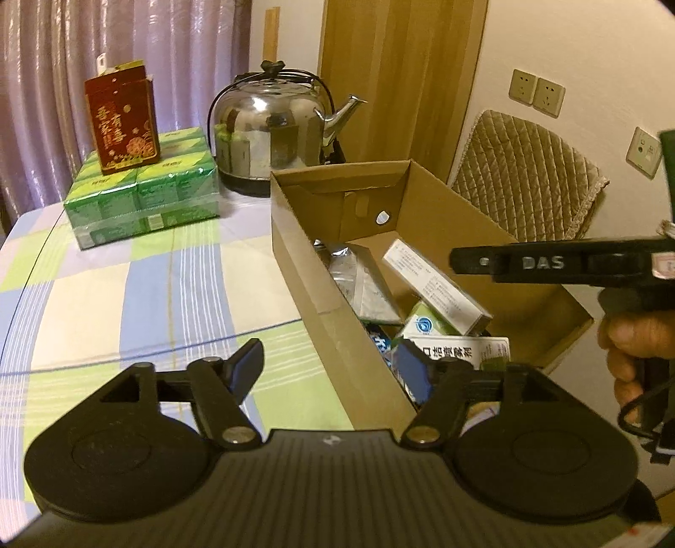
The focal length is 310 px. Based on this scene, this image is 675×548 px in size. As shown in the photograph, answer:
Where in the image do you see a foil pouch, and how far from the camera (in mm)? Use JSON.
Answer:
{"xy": [363, 283], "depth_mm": 314}

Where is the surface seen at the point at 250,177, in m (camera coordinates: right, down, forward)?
(-0.148, -0.166, 0.537)

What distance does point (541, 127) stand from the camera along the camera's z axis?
586 millimetres

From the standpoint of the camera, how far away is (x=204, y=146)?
490 millimetres

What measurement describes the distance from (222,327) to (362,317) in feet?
0.525

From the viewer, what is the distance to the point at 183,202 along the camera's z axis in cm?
43.8

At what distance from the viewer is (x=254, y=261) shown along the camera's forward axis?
423 mm

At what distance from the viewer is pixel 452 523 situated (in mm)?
36

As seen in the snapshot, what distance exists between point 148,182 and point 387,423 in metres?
0.435

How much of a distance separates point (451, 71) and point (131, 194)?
828 mm

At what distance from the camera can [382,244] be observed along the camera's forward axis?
479mm

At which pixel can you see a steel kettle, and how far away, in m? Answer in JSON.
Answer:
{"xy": [274, 127], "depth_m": 0.502}

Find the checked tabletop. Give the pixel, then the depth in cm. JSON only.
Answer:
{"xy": [127, 287], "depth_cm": 35.8}

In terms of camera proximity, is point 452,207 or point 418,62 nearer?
point 452,207

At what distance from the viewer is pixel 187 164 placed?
0.434 meters

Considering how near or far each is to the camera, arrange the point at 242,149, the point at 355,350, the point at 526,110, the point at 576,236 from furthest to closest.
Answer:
1. the point at 526,110
2. the point at 576,236
3. the point at 242,149
4. the point at 355,350

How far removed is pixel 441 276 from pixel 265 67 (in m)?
0.470

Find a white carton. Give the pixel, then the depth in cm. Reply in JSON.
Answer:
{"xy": [435, 283], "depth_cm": 28.8}

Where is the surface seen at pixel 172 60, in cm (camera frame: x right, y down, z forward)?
(-66.6, -86.8, 97.1)

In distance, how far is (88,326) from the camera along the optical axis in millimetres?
302

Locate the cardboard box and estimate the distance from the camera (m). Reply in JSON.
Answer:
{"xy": [422, 236], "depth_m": 0.449}

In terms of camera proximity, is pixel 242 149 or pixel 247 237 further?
pixel 242 149
